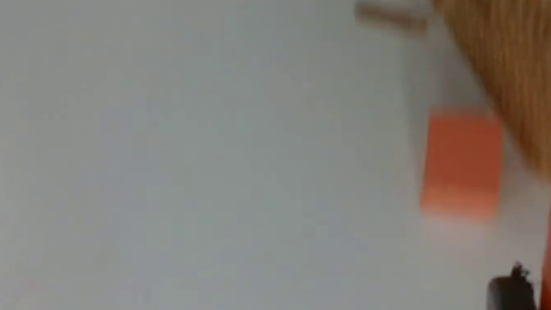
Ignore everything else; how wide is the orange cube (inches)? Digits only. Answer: 1.3
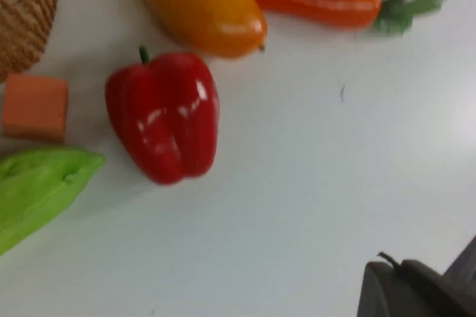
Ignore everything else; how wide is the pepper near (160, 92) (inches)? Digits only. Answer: 2.8
